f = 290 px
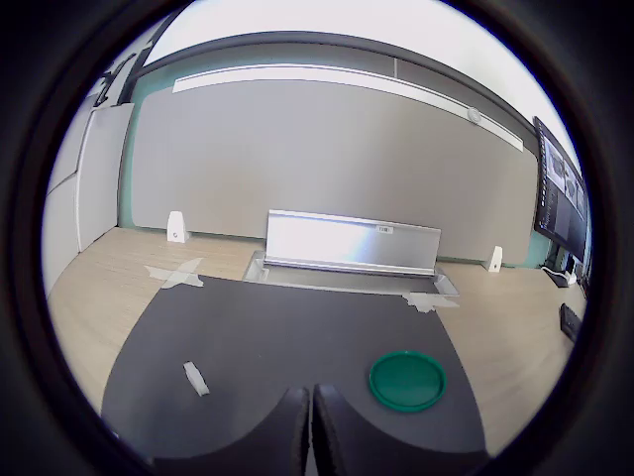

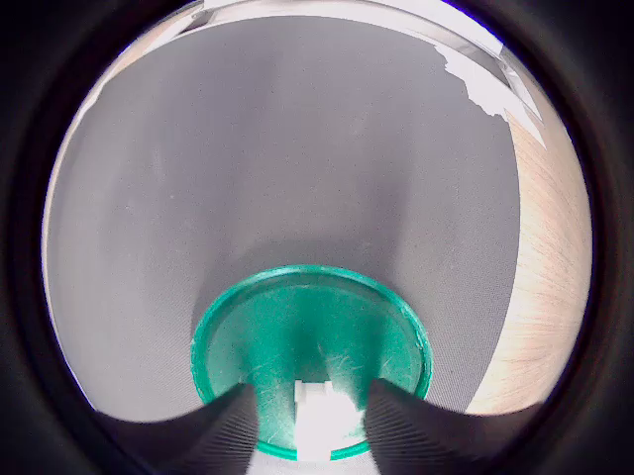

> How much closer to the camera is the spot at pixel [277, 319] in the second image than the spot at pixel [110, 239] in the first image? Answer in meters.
0.358 m
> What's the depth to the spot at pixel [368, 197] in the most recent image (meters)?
approximately 0.088 m
